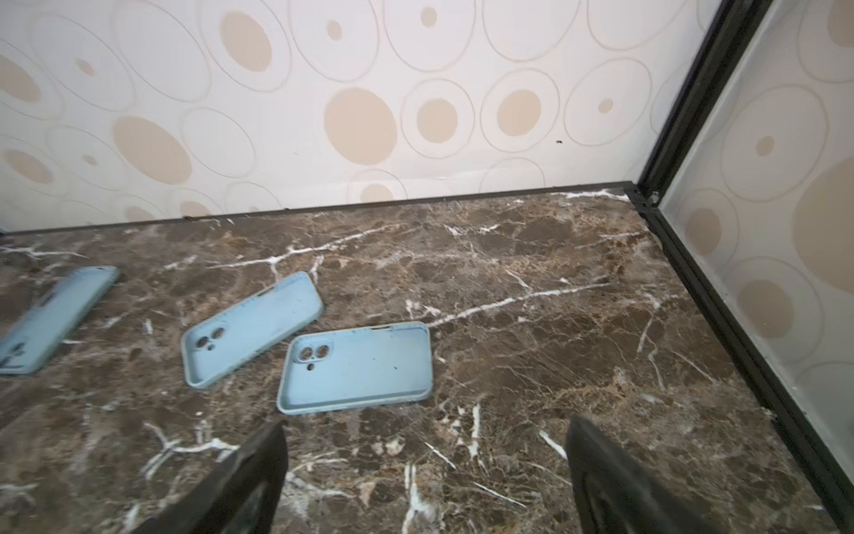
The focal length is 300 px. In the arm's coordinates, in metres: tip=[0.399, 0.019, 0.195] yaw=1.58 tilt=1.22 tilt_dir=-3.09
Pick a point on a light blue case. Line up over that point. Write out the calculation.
Light blue case: pixel (372, 368)
Where the gripper would land: (455, 508)
Gap right in the picture ≈ -0.076 m
Gap up in the picture ≈ 0.107 m
Picture right, in the arm's axes = (cos(yaw), sin(yaw)) = (cos(1.58), sin(1.58)) = (-0.009, 1.000)
Picture up, in the arm's axes = (-sin(yaw), cos(yaw)) = (-1.000, -0.009)
Move = gap right × picture right + gap up × picture up = -0.076 × (-0.009, 1.000) + 0.107 × (-1.000, -0.009) = (-0.106, -0.077) m
Goal = tip + move = (0.399, 0.019) + (-0.106, -0.077) = (0.293, -0.058) m
Length of the move = √((-0.106)² + (-0.077)²) = 0.131 m
Lined up before the move (within 0.02 m)? 0.131 ≥ 0.02, so no
